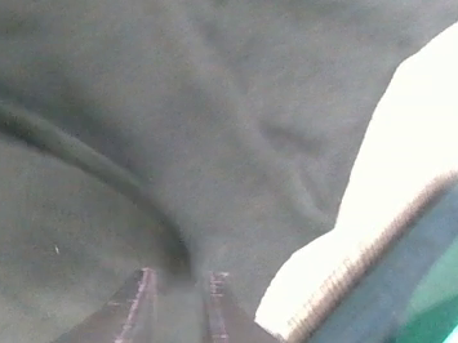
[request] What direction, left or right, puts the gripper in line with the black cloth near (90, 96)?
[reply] left
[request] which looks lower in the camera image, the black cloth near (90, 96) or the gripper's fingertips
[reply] the gripper's fingertips
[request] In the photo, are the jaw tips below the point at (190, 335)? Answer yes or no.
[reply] no
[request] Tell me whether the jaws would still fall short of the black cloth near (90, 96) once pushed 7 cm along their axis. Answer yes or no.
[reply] no
